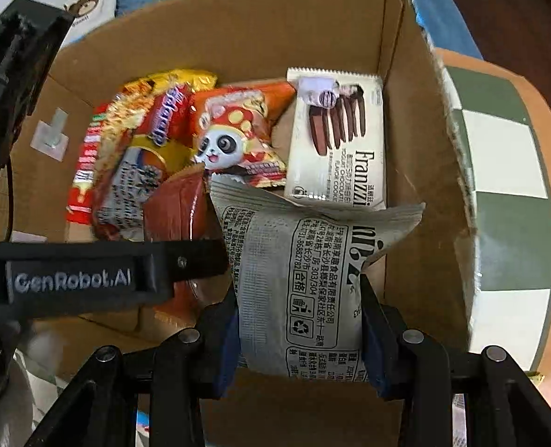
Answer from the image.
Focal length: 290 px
> So how far away from us is the spot at x=362, y=91 in this picture, in millimeters? Answer in JSON.
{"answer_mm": 182}
> Estimate the distance from the camera to the spot at x=473, y=225. Use millimeters. Answer in JSON.
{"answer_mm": 88}
> Tell me which of the spot at x=182, y=189 and the spot at x=101, y=114 sits nearer to the lens. Answer in JSON.
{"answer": "spot at x=182, y=189"}
> From the camera's point of view, is the spot at x=325, y=310 more than 70 mm away? Answer in JSON.
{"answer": true}
> What is the depth value of the spot at x=430, y=94, in millimeters? Answer in JSON.
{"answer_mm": 110}
> How far away does the spot at x=434, y=311 sit from the point where this was shot, in millimeters? Answer in JSON.
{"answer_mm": 111}
